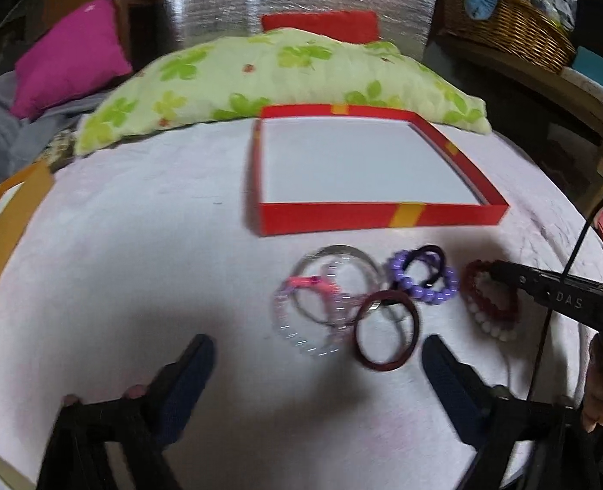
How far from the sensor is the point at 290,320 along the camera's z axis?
0.569 feet

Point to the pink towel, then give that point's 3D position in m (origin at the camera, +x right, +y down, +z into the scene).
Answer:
[143,248], at (-0.145, 0.001, 0.213)

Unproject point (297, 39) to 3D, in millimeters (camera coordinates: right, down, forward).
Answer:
(-17, -483, 486)

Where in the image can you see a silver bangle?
[338, 252]

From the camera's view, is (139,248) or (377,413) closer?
(377,413)

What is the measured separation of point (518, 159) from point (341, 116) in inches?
16.67

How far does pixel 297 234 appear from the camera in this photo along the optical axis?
0.743ft

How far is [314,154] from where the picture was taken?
0.31 meters

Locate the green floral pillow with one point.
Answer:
[273,75]

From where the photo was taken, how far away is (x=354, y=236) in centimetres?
22.5

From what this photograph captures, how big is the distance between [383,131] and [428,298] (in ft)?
0.99

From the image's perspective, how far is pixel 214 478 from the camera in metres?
0.10

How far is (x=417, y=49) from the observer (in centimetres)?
76.8

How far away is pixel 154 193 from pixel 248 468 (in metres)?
0.28

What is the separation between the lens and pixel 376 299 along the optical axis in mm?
168

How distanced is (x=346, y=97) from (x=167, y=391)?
0.49 m

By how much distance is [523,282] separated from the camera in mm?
152

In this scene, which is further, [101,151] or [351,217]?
[101,151]

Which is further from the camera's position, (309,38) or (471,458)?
(309,38)

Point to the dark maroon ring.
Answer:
(387,330)

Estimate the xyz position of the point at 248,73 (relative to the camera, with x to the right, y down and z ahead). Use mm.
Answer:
(-96, -298, 385)
